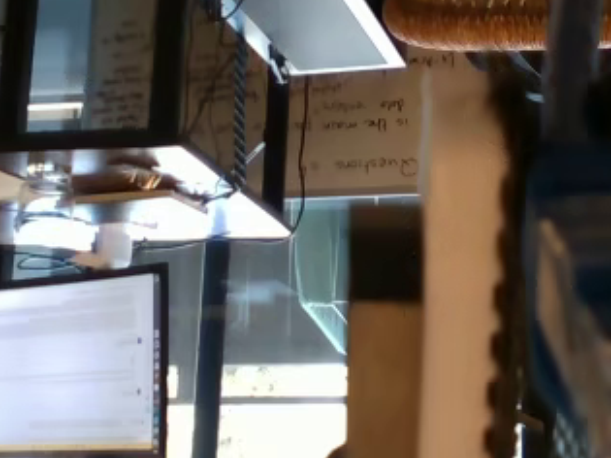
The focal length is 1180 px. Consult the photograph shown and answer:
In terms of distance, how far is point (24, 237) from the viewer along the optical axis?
2.221 meters

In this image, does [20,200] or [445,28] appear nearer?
[445,28]

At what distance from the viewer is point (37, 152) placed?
5.739 ft

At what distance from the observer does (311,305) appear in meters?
2.891

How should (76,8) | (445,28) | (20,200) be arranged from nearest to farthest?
(445,28) → (20,200) → (76,8)

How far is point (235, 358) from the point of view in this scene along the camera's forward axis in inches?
113.13

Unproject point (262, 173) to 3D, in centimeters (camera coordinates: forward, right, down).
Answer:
(221.7, -8.0, -10.4)

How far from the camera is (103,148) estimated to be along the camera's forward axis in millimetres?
1720

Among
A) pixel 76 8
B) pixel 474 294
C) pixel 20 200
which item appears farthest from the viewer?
pixel 76 8

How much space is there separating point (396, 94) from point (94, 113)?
2.049 feet

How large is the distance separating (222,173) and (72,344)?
34 mm

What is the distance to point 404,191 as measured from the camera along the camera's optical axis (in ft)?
7.883

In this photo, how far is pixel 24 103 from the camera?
2.517m

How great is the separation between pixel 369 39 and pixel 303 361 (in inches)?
46.06

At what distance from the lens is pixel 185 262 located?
8.9cm

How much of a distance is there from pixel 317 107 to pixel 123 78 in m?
0.403

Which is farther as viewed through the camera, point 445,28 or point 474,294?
point 445,28

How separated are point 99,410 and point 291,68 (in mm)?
2020

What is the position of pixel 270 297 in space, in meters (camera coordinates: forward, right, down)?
(2.866, -0.083, 0.165)

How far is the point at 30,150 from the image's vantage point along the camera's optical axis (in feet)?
5.747

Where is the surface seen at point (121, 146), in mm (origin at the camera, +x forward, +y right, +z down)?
(1714, -263, -119)

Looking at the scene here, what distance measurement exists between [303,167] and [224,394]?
74.5 centimetres
